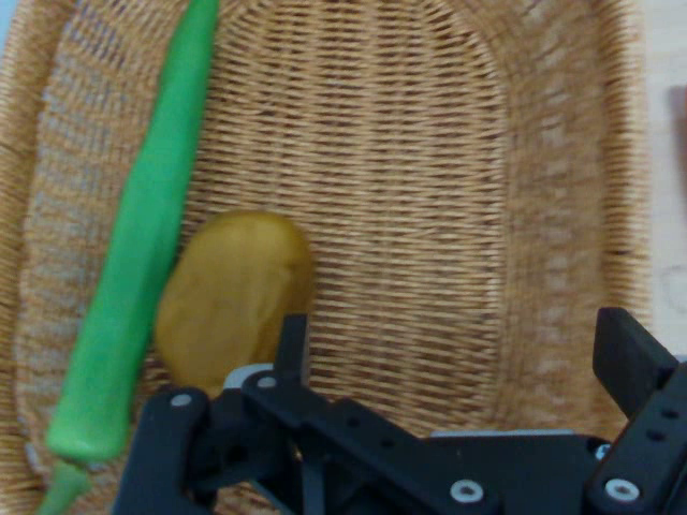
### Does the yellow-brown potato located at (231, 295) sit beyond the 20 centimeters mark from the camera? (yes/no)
Yes

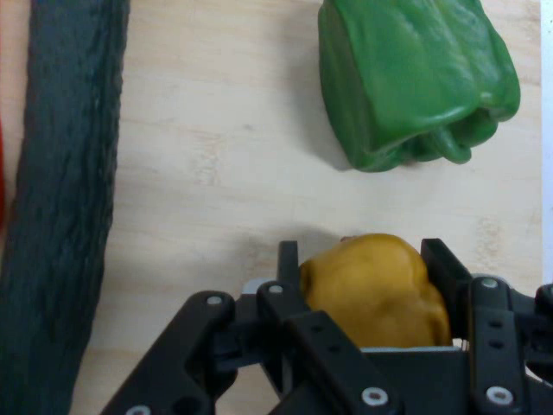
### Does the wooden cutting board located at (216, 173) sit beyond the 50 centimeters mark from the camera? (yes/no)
No

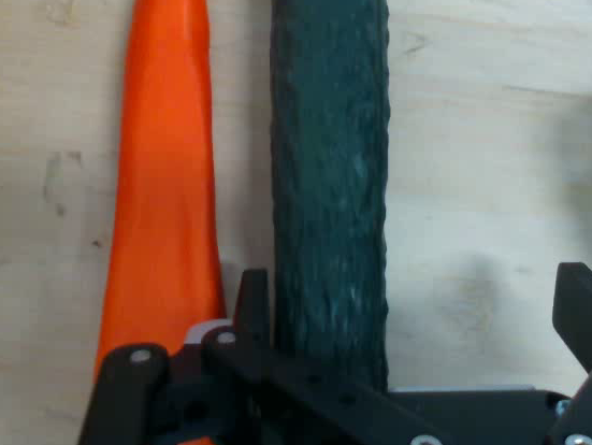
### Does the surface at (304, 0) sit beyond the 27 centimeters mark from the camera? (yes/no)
No

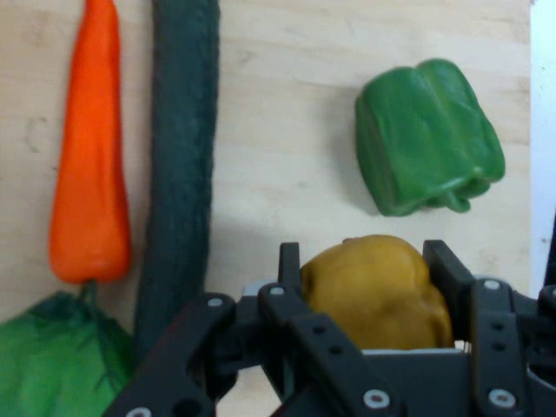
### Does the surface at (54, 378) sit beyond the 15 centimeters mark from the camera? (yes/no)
Yes

